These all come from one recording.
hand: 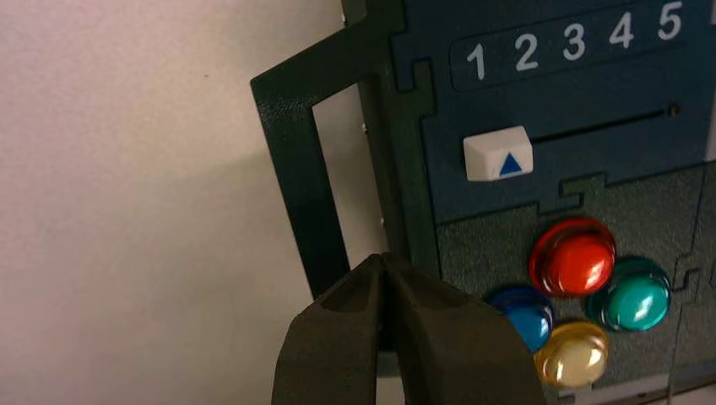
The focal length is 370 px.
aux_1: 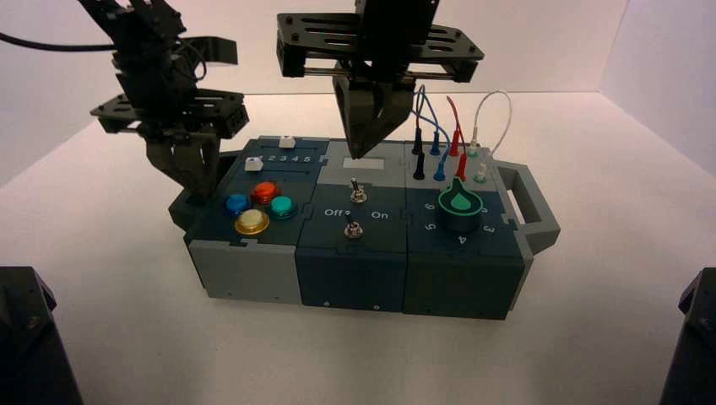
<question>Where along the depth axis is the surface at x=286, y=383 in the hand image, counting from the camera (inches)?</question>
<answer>The range from the camera to the surface at x=286, y=383 in the hand image is 2.7 inches.</answer>
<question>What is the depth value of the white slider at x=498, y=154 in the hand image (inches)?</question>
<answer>The distance from the camera to the white slider at x=498, y=154 in the hand image is 4.2 inches.</answer>
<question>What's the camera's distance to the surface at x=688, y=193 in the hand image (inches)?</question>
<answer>The surface at x=688, y=193 in the hand image sits 5.4 inches from the camera.</answer>
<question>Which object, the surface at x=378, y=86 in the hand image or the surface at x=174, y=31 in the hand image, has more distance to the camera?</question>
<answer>Of the surface at x=378, y=86 in the hand image and the surface at x=174, y=31 in the hand image, the one with the larger depth is the surface at x=174, y=31 in the hand image.</answer>
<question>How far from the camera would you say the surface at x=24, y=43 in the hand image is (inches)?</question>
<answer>The distance between the lens and the surface at x=24, y=43 in the hand image is 6.8 inches.</answer>
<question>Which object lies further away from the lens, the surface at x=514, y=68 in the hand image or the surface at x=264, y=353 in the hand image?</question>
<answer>Of the surface at x=514, y=68 in the hand image and the surface at x=264, y=353 in the hand image, the more remote from the camera is the surface at x=264, y=353 in the hand image.</answer>
